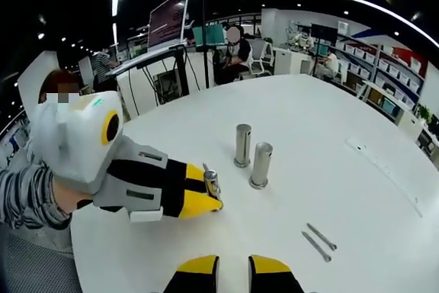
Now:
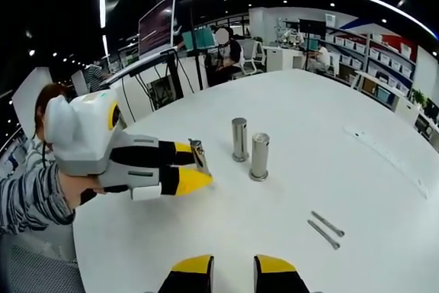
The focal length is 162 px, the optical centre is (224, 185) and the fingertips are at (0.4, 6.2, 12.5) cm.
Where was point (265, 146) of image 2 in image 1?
[268, 156]
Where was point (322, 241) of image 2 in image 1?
[314, 253]
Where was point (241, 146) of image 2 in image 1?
[244, 153]
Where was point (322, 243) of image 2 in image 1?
[314, 255]
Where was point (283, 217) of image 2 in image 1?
[278, 227]
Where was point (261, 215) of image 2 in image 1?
[257, 223]
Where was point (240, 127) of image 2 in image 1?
[244, 133]
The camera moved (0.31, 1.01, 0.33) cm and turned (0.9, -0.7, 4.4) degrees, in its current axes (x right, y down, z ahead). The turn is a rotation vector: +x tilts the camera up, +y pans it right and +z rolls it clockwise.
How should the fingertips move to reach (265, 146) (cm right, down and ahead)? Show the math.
Match in image 1: (268, 156)
Lens distortion: small
Without the rotation = (268, 156) rotated by (-0.9, 0.7, -4.4) degrees = (268, 155)
Disparity in y = 155 - 146 = 9 px, too small to triangulate
Depth ~ 17.3 cm
Right of the camera ~ 4.5 cm
Down from the camera ~ -4.4 cm
Offset = (right, down, depth) - fingertips = (4.5, -4.4, 17.3) - (0.4, 6.2, 12.5) = (4.1, -10.6, 4.8) cm
Would closing now pinch that exact spot? no
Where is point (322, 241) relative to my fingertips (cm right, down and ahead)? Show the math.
Match in image 1: (314, 253)
Lens distortion: too large to triangulate
Depth ~ 15.1 cm
Right of the camera ~ 11.1 cm
Down from the camera ~ 6.4 cm
Offset = (right, down, depth) - fingertips = (11.1, 6.4, 15.1) - (0.4, 6.2, 12.5) = (10.7, 0.2, 2.6) cm
Would closing now pinch that exact spot? no
